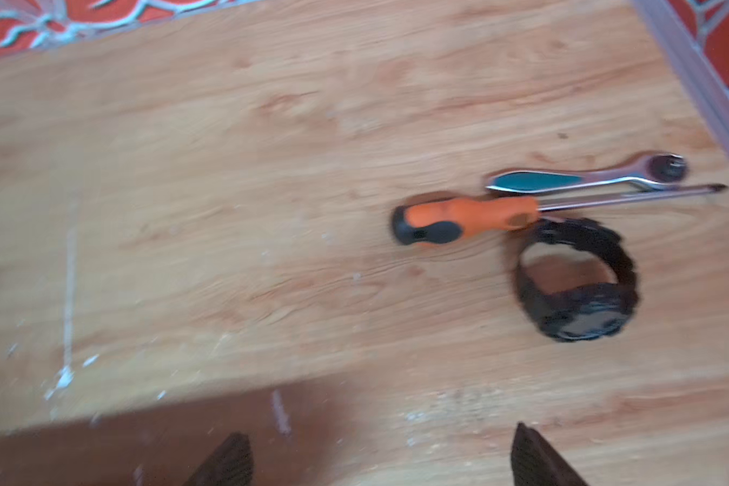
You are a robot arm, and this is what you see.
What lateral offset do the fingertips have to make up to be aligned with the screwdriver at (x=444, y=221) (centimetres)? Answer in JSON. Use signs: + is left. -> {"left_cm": -4.1}
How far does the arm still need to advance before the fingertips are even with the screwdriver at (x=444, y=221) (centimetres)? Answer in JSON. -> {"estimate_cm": 17.9}
